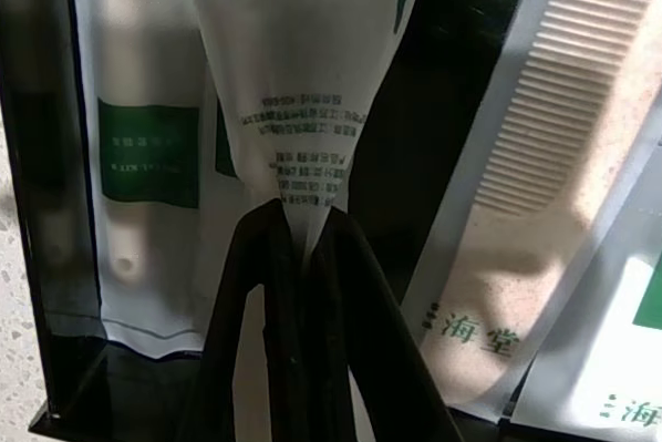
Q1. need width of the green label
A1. About 2.7 centimeters across.

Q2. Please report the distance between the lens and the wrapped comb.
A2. Looks like 16.2 centimeters.

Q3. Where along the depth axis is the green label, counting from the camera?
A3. I'd estimate 18.3 centimeters.

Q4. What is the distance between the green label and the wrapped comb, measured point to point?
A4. Roughly 10.2 centimeters.

